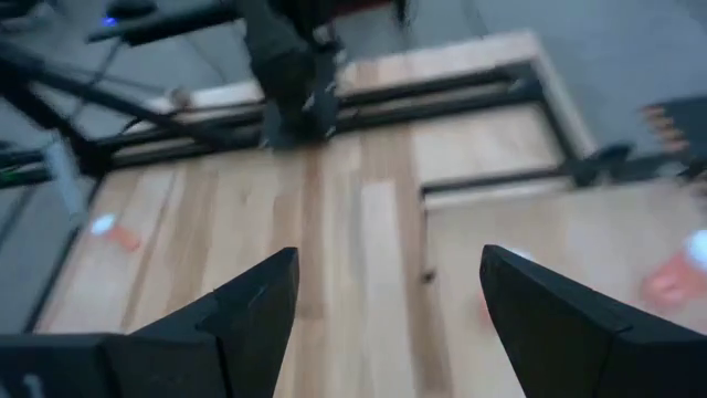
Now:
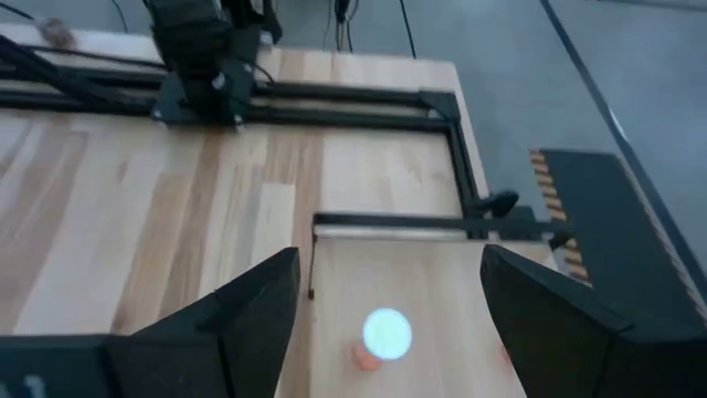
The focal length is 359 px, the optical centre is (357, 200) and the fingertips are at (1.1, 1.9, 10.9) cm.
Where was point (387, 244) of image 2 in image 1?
[497, 209]
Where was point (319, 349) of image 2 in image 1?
[448, 308]
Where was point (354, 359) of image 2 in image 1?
[482, 312]
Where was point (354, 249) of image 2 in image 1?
[465, 218]
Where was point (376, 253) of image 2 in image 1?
[486, 218]
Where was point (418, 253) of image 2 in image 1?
[530, 212]
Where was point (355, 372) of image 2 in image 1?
[485, 324]
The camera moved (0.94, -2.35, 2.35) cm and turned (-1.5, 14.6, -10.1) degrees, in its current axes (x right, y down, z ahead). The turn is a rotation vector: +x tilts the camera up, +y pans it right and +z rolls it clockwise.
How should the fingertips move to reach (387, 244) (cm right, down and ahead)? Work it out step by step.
In image 1: (497, 209)
Lens distortion: small
Corrected for the turn = (497, 209) rotated by (1.5, -14.6, 10.1) degrees = (397, 214)
Shift in y = 214 - 244 = -30 px
Pixels from centre = 214 - 200 = 14 px
Depth = (focal length * move down - pixels from centre * move ahead) / shift = (359 * (-2.35) - 14 * 2.35) / (-30) = (-843.65 - 32.9) / (-30) = -876.55 / (-30) = 29.2 cm
Right of the camera = (x - centre x) * depth / focal length = (387 - 357) * 29.2 / 359 = 2.4 cm
Down from the camera = (y - centre y) * depth / focal length = (244 - 200) * 29.2 / 359 = 3.6 cm
Offset = (right, down, depth) - fingertips = (2.4, 3.6, 29.2) - (1.1, 1.9, 10.9) = (1.3, 1.7, 18.3) cm
Is that point where the fingertips would close? no
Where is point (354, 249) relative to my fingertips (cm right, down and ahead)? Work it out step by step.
In image 1: (465, 218)
Lens distortion: small
Corrected for the turn = (465, 218) rotated by (1.5, -14.6, 10.1) degrees = (367, 218)
Shift in y = 218 - 249 = -31 px
Pixels from centre = 218 - 200 = 18 px
Depth = (focal length * move down - pixels from centre * move ahead) / shift = (359 * (-2.35) - 18 * 2.35) / (-31) = (-843.65 - 42.3) / (-31) = -885.95 / (-31) = 28.6 cm
Right of the camera = (x - centre x) * depth / focal length = (354 - 357) * 28.6 / 359 = -0.2 cm
Down from the camera = (y - centre y) * depth / focal length = (249 - 200) * 28.6 / 359 = 3.9 cm
Offset = (right, down, depth) - fingertips = (-0.2, 3.9, 28.6) - (1.1, 1.9, 10.9) = (-1.3, 2.0, 17.7) cm
Is that point where the fingertips would close? no
